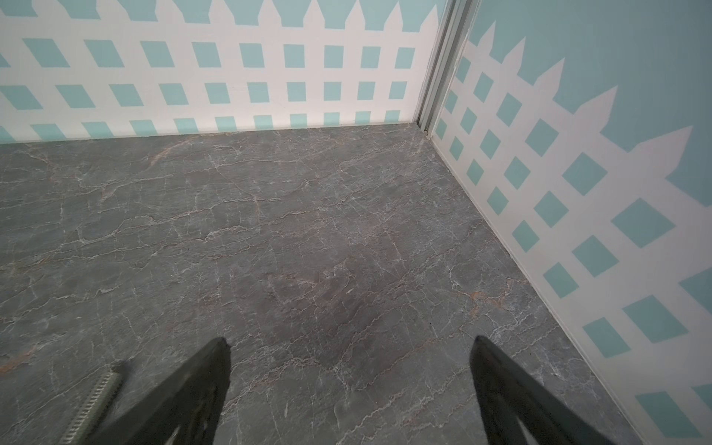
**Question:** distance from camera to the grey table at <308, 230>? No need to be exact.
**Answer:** About 29 centimeters

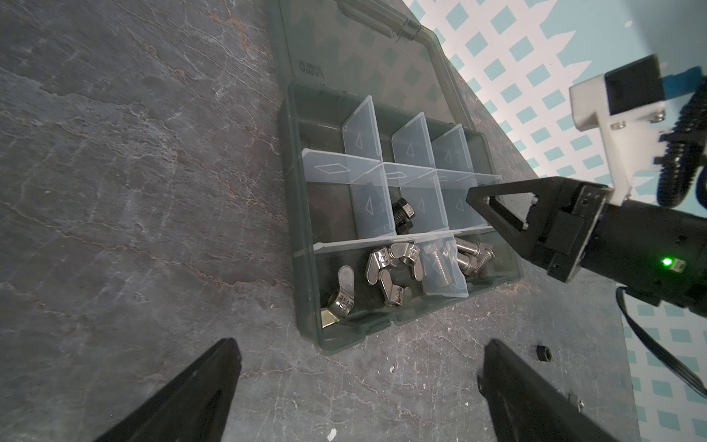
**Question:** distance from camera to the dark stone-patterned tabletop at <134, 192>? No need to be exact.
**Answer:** About 17 centimeters

